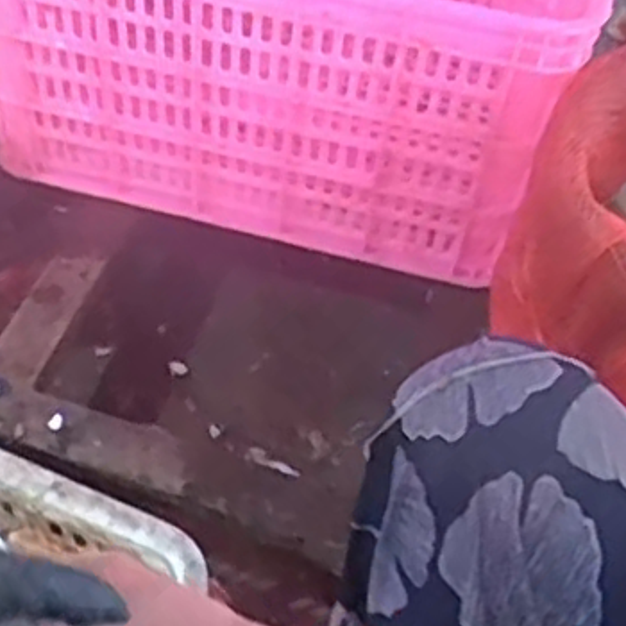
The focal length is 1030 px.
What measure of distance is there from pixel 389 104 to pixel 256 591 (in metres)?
0.405

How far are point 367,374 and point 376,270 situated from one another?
0.116 meters

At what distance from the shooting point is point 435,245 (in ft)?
3.038

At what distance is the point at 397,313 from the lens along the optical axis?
1.001 m

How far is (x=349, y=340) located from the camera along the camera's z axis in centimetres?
104.0

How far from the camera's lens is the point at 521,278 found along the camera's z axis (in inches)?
29.91

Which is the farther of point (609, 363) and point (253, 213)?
point (253, 213)

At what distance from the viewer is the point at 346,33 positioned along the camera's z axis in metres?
0.755

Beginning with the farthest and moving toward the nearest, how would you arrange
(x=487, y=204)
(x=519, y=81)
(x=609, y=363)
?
(x=487, y=204) → (x=519, y=81) → (x=609, y=363)

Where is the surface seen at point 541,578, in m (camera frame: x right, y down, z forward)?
(0.088, 0.103, 0.414)

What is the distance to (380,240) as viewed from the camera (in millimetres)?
938

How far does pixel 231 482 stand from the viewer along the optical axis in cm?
79.0

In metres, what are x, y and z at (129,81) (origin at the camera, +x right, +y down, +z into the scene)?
(-0.154, -0.195, 0.849)

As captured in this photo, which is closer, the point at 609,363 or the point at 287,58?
the point at 609,363

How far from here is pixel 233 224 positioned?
963mm

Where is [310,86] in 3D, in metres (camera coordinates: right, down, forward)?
(-0.002, -0.179, 0.805)

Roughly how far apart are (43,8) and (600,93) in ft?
1.426

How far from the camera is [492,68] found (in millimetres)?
745

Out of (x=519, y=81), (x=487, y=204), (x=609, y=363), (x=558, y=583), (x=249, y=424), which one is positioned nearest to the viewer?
(x=558, y=583)

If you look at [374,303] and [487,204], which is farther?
[374,303]

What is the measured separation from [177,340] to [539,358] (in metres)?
0.604

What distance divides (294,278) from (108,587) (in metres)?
0.723

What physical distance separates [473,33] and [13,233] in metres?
0.595
